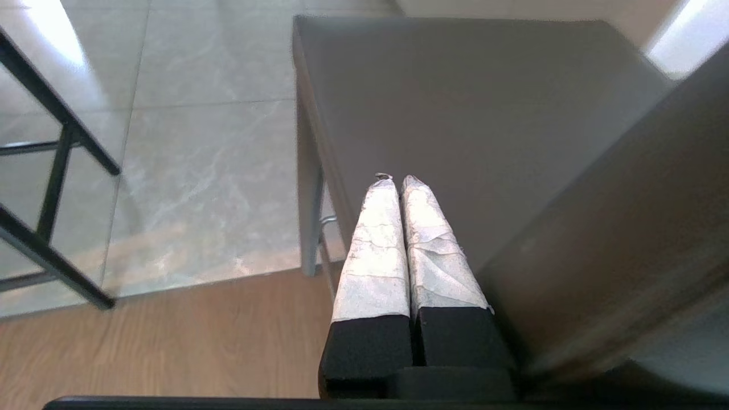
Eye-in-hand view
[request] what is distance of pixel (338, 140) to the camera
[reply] 12 inches
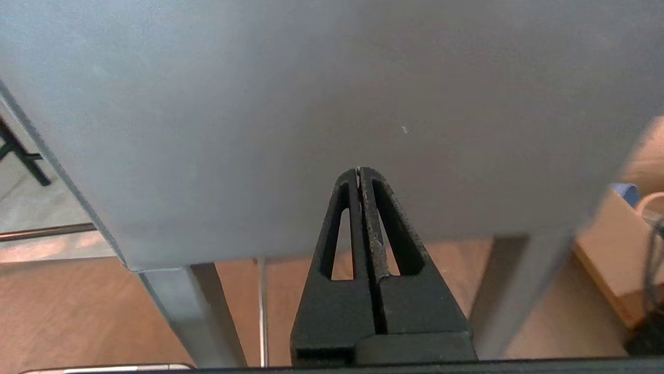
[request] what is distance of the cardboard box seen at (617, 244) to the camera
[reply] 27 inches
